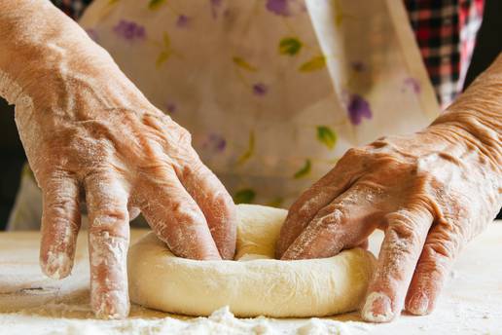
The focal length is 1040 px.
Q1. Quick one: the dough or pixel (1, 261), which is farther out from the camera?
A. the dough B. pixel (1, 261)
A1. B

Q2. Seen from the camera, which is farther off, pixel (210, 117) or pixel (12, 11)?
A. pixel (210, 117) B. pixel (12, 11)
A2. A

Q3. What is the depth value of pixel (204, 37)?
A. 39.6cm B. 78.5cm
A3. B

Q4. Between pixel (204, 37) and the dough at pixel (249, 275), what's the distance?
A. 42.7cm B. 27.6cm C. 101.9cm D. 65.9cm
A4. B

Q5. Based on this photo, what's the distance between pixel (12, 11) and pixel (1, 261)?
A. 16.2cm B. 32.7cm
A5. A

